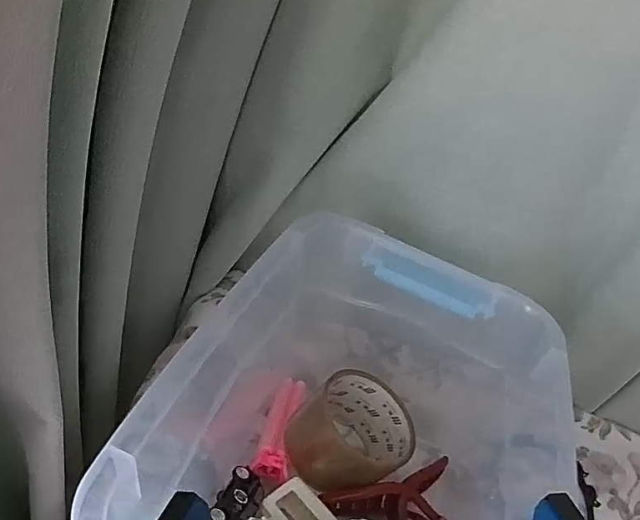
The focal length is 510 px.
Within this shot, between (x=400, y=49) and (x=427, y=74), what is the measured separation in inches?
1.51

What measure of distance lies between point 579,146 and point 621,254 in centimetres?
11.9

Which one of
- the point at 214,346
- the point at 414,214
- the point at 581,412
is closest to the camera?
the point at 214,346

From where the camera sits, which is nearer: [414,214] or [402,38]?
[402,38]

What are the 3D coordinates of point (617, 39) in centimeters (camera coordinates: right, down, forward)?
(20.3, -16.9, 30.0)

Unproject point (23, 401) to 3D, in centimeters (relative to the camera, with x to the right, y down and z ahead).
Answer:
(-17.0, 7.1, 25.0)

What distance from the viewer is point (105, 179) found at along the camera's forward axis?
0.33m

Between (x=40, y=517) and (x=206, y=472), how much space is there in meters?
0.14

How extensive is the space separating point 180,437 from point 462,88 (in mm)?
292

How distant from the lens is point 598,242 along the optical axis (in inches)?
16.59

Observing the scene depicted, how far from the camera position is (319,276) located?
1.296 ft

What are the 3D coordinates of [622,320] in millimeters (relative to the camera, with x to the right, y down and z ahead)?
(288, 48, 429)

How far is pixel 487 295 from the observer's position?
0.37m

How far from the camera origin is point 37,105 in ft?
0.57

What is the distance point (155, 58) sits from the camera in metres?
0.29

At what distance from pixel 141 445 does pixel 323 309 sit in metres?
0.24

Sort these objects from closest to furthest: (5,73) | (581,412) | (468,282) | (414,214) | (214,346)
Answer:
(5,73) → (214,346) → (468,282) → (414,214) → (581,412)

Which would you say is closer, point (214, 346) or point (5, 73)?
point (5, 73)

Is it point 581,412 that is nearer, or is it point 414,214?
point 414,214

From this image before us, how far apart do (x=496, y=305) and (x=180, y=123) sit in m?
0.28

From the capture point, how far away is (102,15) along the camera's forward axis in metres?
0.22

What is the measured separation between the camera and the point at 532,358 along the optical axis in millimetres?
348

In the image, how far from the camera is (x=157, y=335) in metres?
0.51
